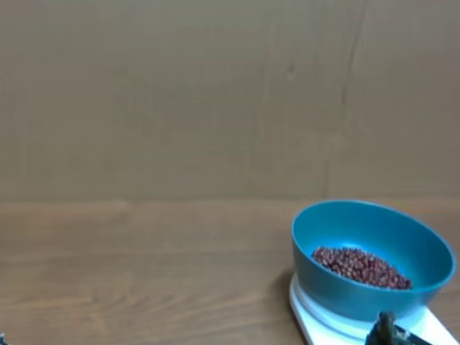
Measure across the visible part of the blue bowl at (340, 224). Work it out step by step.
Actual span ≈ 16.4 cm
Opposite edges: (295, 260), (454, 260)
Span in pixels = 454 - 295 = 159 px
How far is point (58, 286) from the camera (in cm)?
49.7
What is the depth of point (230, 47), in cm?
59.6
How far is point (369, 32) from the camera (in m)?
0.598
